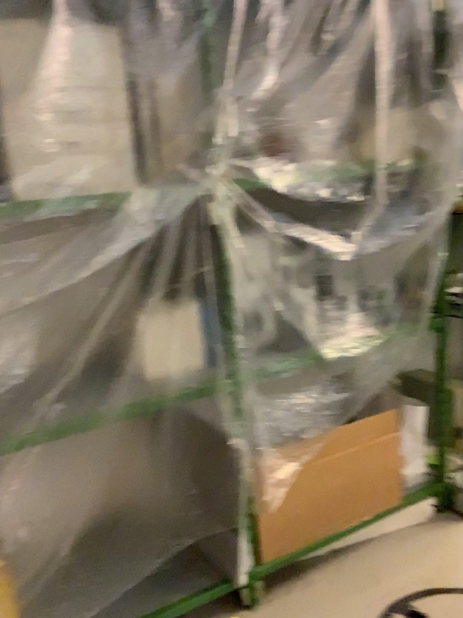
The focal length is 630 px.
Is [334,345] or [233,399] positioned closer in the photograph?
[233,399]

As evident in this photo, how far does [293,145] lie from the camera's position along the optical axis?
6.84 feet

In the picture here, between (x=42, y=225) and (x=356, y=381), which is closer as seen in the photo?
(x=42, y=225)

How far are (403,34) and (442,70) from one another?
0.74 feet

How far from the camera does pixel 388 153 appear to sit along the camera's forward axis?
95.9 inches

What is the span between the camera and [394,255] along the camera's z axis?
88.4 inches

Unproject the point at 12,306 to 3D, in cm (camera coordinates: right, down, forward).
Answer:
(-56, -1, 162)

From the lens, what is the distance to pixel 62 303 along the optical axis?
180 cm

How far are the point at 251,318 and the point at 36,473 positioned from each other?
2.77 ft

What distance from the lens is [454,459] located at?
2.80 metres

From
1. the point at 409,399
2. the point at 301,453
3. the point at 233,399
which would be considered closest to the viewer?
the point at 233,399

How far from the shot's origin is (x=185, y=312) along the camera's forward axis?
2.09 m

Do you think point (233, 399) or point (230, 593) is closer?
point (233, 399)

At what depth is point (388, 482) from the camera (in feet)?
8.41

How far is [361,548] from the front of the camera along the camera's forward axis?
2.60 m

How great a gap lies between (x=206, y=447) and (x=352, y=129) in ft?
4.44

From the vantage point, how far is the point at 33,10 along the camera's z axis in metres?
1.60

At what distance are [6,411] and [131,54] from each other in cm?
106

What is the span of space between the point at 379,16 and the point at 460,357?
1.66 meters

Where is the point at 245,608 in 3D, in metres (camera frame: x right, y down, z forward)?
(0.05, 1.09, 2.29)

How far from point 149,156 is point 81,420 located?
0.82 metres

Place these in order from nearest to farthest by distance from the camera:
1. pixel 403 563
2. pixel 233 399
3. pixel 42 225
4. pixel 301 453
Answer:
pixel 42 225, pixel 233 399, pixel 301 453, pixel 403 563

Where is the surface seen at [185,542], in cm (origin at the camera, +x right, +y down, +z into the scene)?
(-15, 78, 211)
